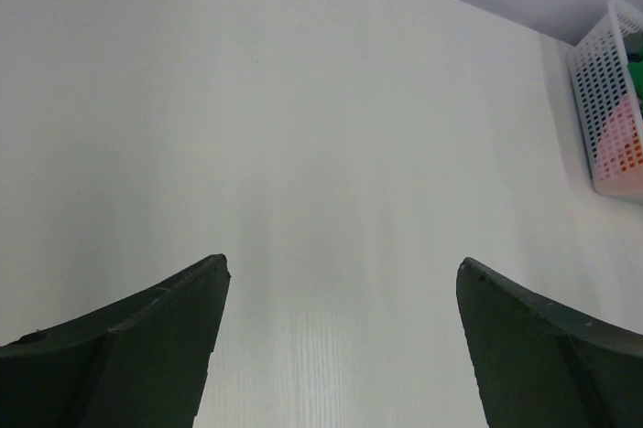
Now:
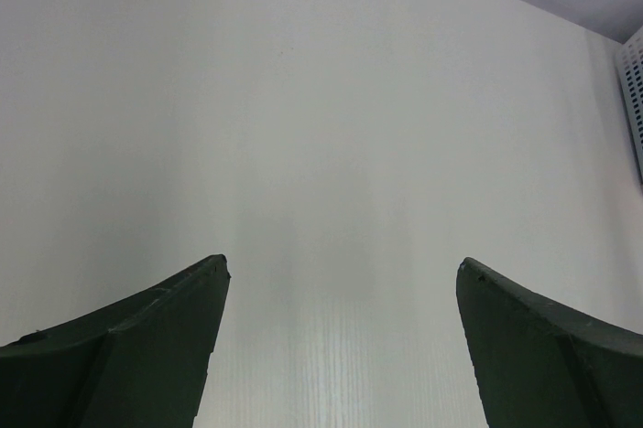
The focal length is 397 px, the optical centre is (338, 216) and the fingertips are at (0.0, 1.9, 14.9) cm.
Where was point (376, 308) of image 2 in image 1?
[357, 305]
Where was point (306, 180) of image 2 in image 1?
[283, 183]
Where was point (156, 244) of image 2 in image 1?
[139, 246]
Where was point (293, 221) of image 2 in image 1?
[273, 222]
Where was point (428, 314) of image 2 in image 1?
[406, 308]
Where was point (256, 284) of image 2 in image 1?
[244, 283]
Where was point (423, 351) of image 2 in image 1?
[401, 345]
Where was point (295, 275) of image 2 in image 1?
[278, 274]
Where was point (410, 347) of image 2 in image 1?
[389, 342]
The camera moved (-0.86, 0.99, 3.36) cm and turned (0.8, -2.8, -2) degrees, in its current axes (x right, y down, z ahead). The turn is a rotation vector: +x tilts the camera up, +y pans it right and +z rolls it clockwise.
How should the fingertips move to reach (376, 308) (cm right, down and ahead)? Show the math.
Same point in image 1: (357, 305)
Lens distortion: small
Corrected for the turn = (357, 305) rotated by (-0.8, 2.8, 2) degrees = (373, 312)
Parallax in y = 312 − 308 = 4 px, too small to triangulate
Depth by eye ≈ 36.1 cm
Right of the camera = (x − centre x) × depth / focal length = (376 − 338) × 36.1 / 397 = 3.5 cm
Down from the camera = (y − centre y) × depth / focal length = (308 − 216) × 36.1 / 397 = 8.4 cm
Offset = (right, down, depth) − fingertips = (3.5, 8.4, 36.1) − (0.0, 1.9, 14.9) = (3.5, 6.5, 21.2) cm
Between the fingers? no
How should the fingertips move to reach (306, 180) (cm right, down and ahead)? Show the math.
Same point in image 1: (283, 183)
Lens distortion: small
Corrected for the turn = (283, 183) rotated by (-0.8, 2.8, 2) degrees = (304, 187)
Parallax in y = 187 − 180 = 7 px, too small to triangulate
Depth by eye ≈ 36.6 cm
Right of the camera = (x − centre x) × depth / focal length = (306 − 338) × 36.6 / 397 = -3.0 cm
Down from the camera = (y − centre y) × depth / focal length = (180 − 216) × 36.6 / 397 = -3.3 cm
Offset = (right, down, depth) − fingertips = (-3.0, -3.3, 36.6) − (0.0, 1.9, 14.9) = (-3.0, -5.2, 21.7) cm
Between the fingers? no
